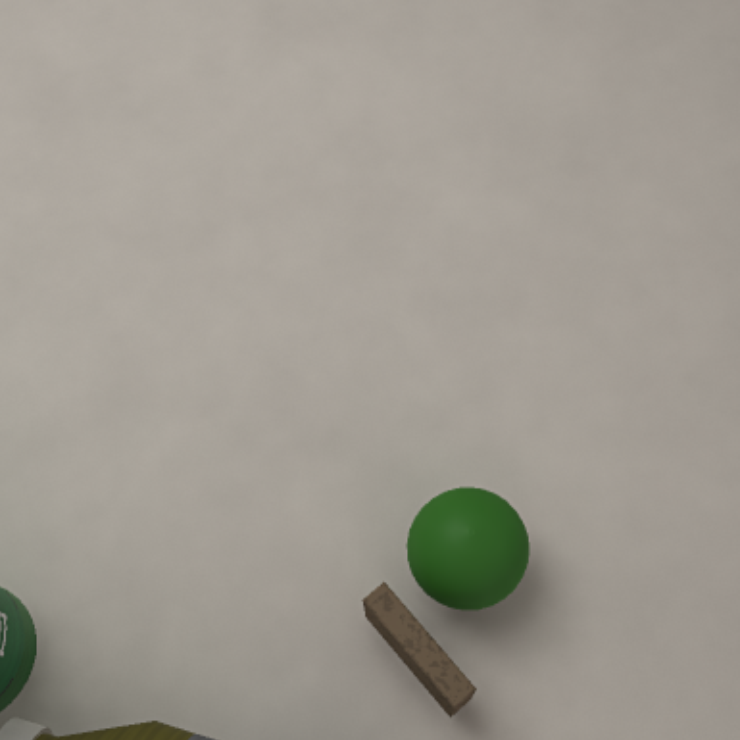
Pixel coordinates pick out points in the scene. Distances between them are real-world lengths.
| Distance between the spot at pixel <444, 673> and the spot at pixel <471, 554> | 4.7 cm |
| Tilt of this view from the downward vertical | 25 degrees |
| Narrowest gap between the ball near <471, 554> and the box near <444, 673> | 1.2 cm |
